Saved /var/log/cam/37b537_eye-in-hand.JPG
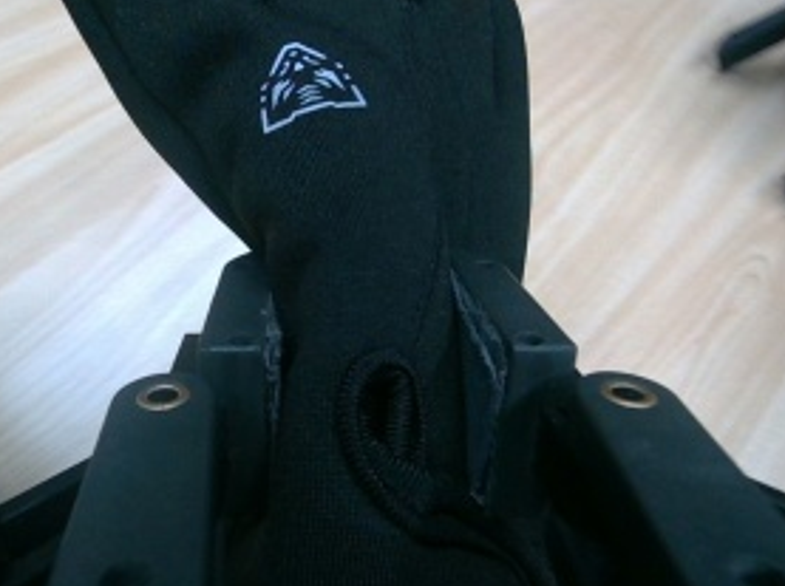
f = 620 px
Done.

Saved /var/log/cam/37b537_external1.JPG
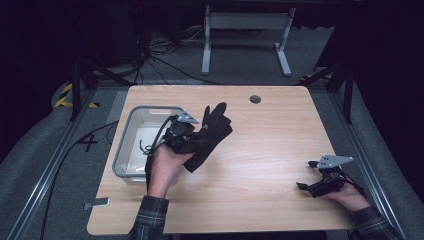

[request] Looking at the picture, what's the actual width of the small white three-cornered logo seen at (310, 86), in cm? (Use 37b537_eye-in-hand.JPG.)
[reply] 1.5
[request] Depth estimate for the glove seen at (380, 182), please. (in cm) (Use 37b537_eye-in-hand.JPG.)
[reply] 9.5
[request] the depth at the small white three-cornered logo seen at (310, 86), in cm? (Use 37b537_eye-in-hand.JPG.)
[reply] 9.9
